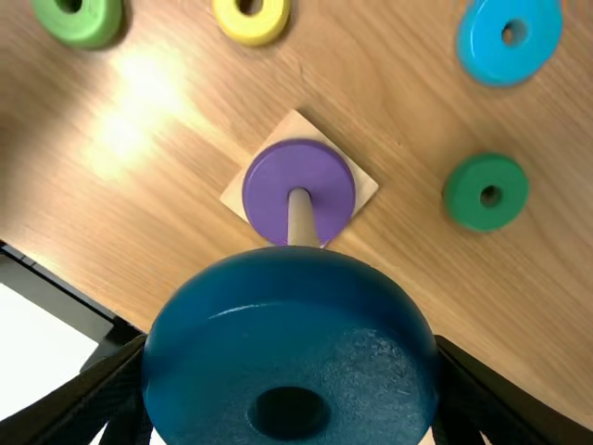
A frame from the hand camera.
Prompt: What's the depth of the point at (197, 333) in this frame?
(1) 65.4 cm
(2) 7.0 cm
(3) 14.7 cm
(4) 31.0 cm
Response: (2) 7.0 cm

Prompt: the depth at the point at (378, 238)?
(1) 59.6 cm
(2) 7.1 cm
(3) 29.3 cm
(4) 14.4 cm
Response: (3) 29.3 cm

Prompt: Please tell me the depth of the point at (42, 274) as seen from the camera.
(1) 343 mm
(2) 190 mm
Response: (1) 343 mm

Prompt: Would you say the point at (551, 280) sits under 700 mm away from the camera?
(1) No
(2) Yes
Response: (2) Yes

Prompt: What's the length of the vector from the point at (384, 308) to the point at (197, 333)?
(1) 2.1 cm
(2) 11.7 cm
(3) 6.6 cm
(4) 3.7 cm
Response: (4) 3.7 cm

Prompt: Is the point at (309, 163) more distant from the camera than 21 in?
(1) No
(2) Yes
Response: (1) No

